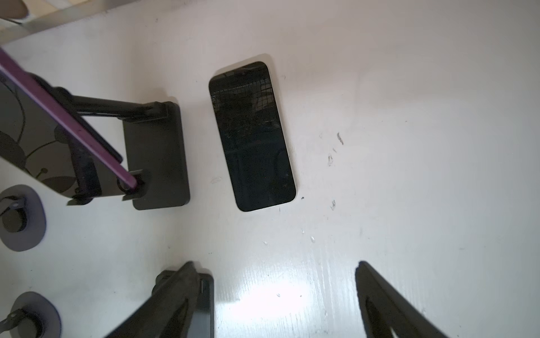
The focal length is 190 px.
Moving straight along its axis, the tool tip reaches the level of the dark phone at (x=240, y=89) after 6.2 inches.
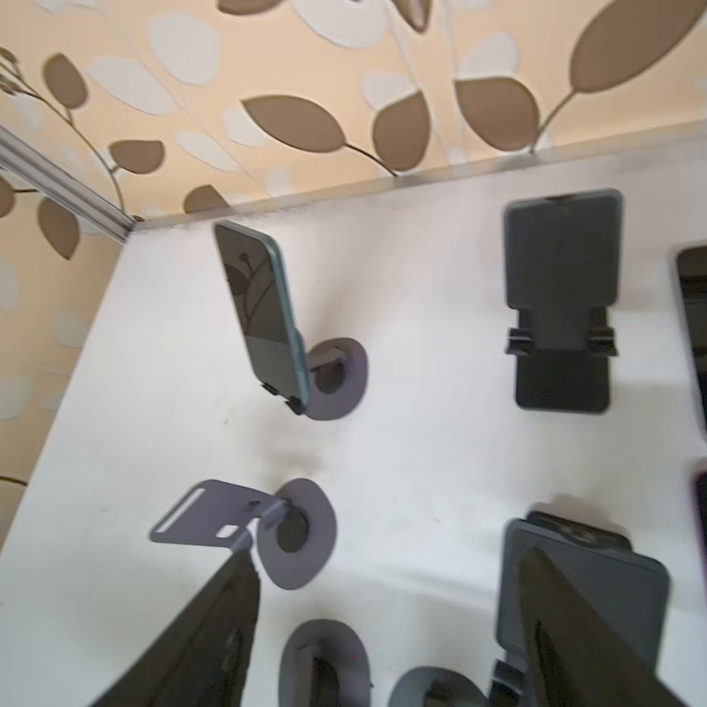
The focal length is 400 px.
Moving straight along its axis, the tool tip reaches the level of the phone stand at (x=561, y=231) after 7.3 inches.
